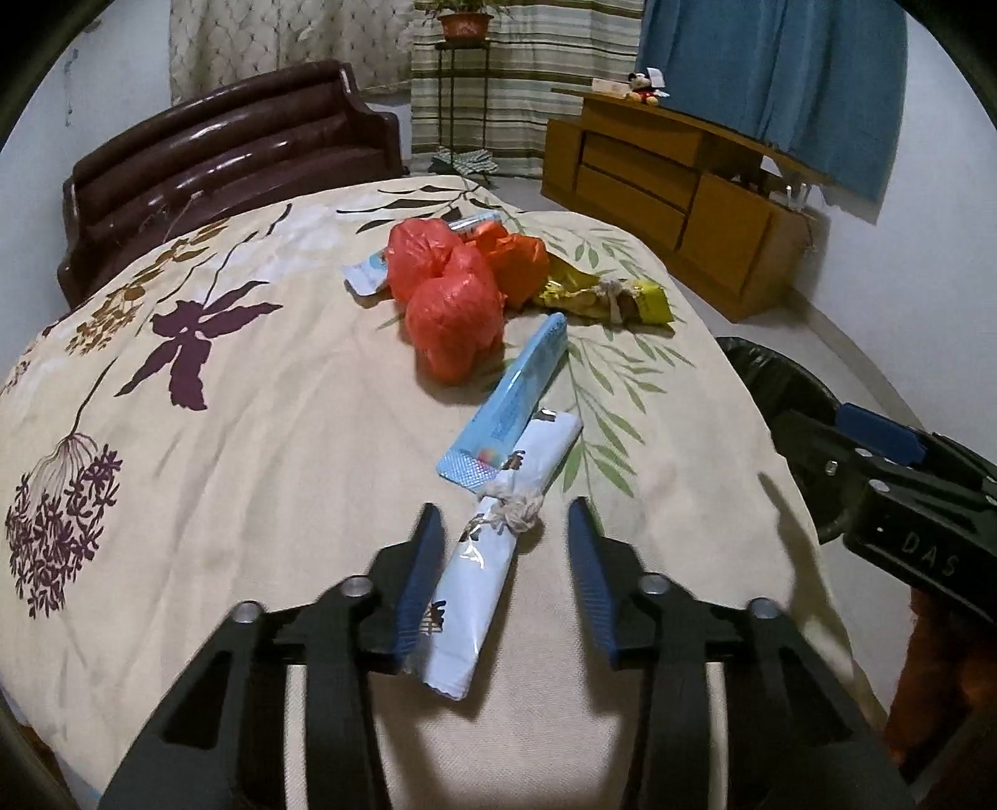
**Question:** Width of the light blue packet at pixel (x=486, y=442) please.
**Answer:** 0.7 inches

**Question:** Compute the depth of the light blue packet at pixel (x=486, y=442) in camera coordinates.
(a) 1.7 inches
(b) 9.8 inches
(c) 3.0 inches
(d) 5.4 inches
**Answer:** (d) 5.4 inches

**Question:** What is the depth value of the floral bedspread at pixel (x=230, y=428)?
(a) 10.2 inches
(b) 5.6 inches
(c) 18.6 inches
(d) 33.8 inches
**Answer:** (b) 5.6 inches

